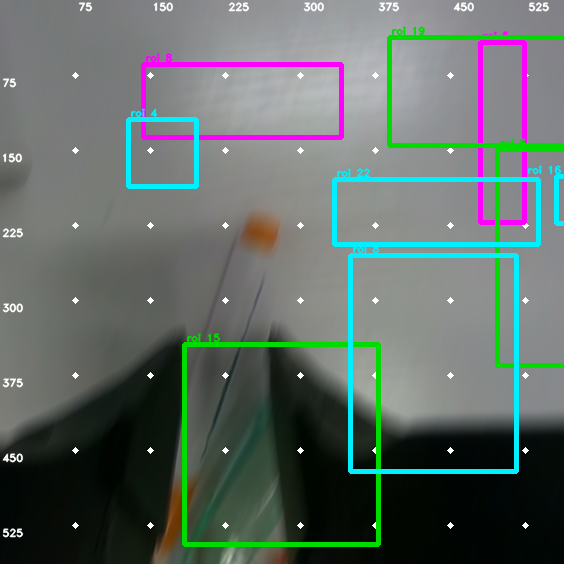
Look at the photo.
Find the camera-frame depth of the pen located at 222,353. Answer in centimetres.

16.0 centimetres

